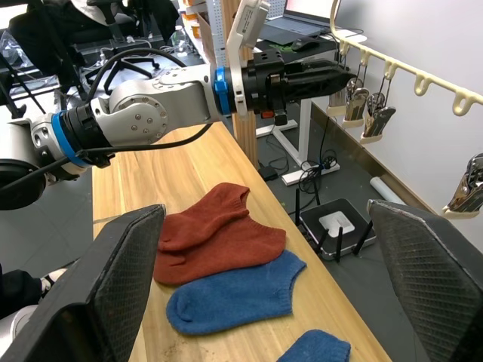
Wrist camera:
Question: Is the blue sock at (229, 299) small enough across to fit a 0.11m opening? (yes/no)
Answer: yes

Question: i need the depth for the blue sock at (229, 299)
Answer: 35.8cm

